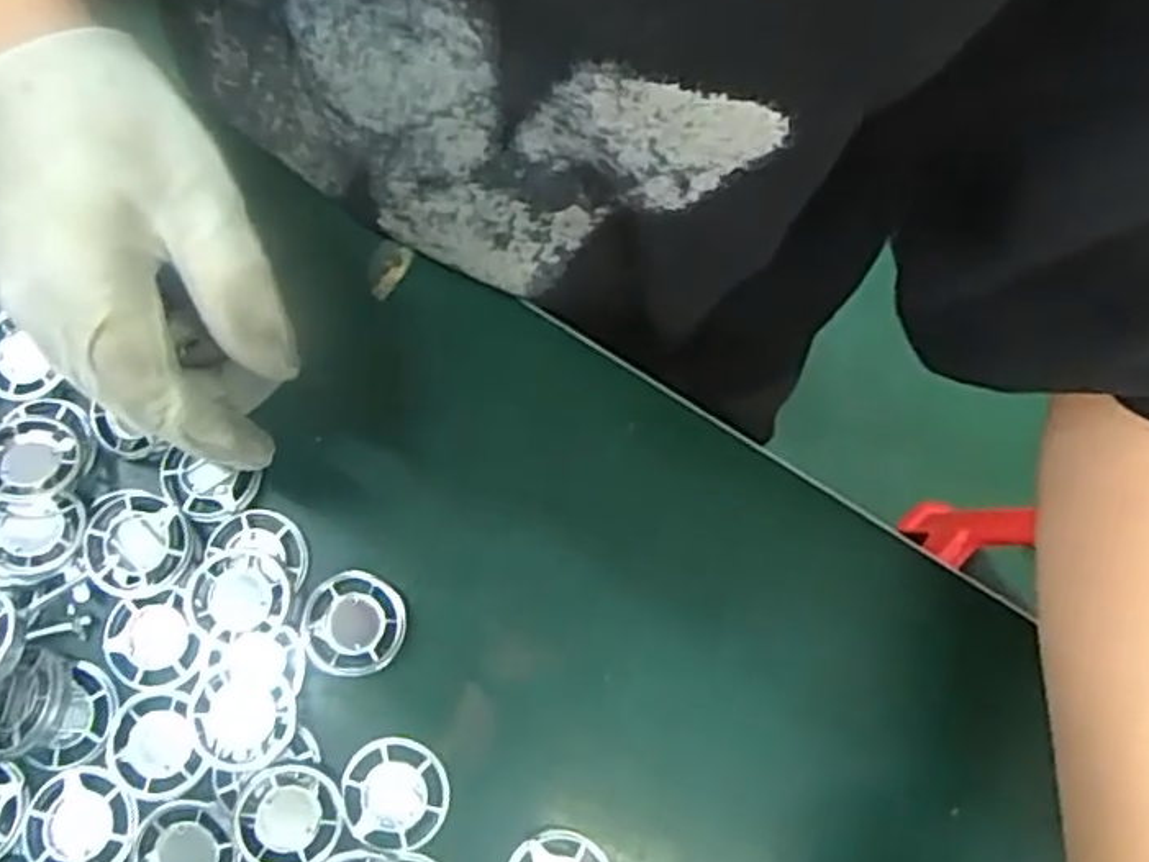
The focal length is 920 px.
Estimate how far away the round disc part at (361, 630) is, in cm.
34.9
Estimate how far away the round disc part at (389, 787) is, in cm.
33.6
